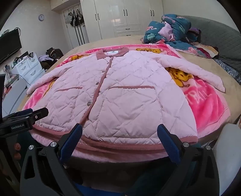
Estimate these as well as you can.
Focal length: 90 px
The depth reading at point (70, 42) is 2.680m.
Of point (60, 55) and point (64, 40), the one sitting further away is point (64, 40).
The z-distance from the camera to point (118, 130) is 0.184m.
